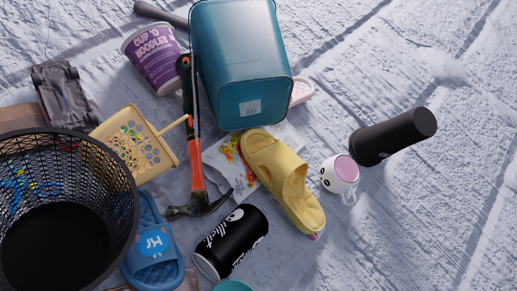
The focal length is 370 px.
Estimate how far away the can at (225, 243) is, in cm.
70.9
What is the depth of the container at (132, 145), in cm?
65.3
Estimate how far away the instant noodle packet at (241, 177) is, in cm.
83.8
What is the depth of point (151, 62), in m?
0.752
